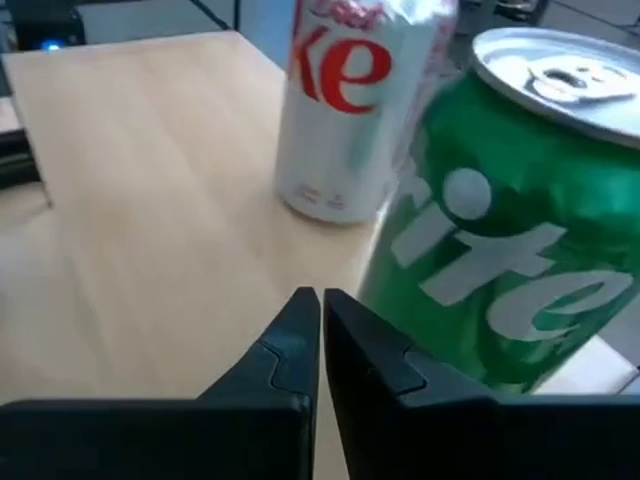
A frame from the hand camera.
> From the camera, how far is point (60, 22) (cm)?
approx. 147.4 cm
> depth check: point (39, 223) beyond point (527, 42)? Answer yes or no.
yes
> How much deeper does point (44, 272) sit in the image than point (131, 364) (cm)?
approx. 19.0 cm
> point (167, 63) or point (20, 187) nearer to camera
point (167, 63)
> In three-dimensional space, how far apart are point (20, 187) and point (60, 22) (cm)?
approx. 143.1 cm
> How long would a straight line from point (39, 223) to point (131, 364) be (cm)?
approx. 30.4 cm
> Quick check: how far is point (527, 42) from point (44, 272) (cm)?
approx. 38.2 cm
